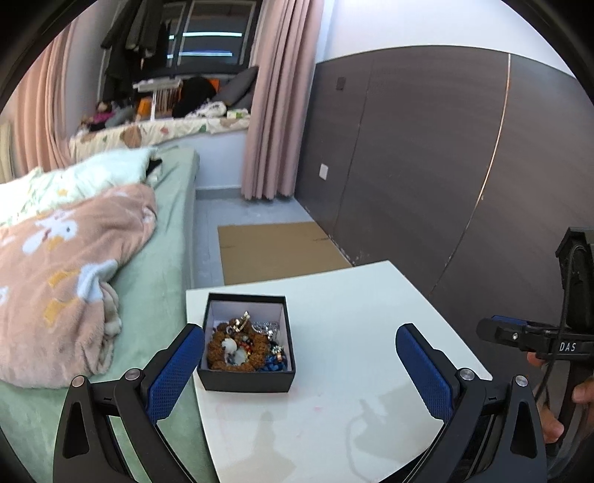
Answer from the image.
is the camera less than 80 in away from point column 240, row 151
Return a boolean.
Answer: true
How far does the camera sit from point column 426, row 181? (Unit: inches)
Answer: 28.5 in
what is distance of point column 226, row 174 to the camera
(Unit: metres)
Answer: 1.617 m
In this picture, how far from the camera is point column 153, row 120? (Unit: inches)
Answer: 45.9 in
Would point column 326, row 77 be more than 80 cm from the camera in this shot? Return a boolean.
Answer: true
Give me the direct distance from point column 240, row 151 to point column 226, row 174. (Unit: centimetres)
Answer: 20.7 cm
